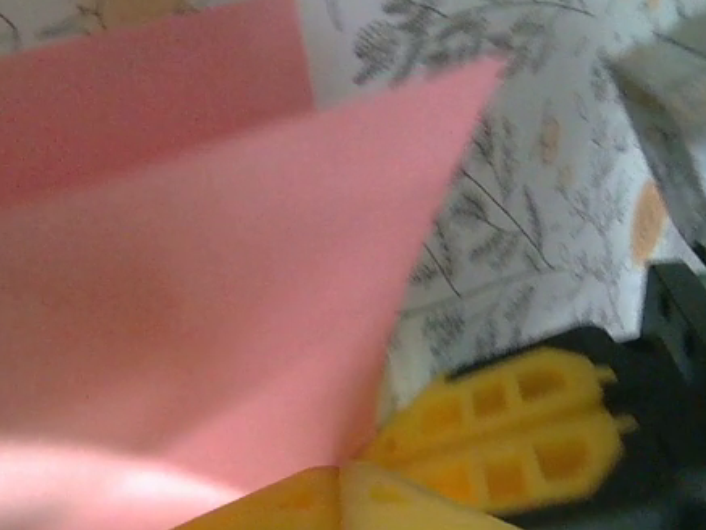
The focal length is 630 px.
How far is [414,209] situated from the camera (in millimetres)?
146

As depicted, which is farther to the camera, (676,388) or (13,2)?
(676,388)

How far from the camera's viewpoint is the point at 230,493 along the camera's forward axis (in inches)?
4.62

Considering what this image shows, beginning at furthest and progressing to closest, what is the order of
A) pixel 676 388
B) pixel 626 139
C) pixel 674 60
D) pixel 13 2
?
1. pixel 626 139
2. pixel 676 388
3. pixel 674 60
4. pixel 13 2

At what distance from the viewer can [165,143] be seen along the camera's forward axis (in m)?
0.095

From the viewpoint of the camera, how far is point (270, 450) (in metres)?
0.123

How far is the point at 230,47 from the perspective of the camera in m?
0.101

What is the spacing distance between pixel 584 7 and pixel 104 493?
0.605 feet

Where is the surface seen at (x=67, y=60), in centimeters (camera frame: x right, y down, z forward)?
(-3.8, -2.7, 8.2)

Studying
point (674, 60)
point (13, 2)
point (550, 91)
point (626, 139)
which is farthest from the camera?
point (626, 139)

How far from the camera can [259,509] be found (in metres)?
0.076

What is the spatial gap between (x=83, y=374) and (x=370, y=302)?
66mm

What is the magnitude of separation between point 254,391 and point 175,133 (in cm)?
4.9

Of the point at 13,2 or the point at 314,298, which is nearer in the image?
the point at 13,2

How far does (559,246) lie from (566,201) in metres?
0.015

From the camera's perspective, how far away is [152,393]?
0.100 metres

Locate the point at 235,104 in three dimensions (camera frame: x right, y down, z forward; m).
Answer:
(-0.020, -0.027, 0.104)

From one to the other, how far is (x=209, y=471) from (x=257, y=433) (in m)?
0.012

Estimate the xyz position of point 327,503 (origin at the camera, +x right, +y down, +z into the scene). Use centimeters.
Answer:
(-0.3, 2.9, 7.7)

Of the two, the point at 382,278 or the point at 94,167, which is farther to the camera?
the point at 382,278

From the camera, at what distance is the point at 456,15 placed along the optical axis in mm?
145

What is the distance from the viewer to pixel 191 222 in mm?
100
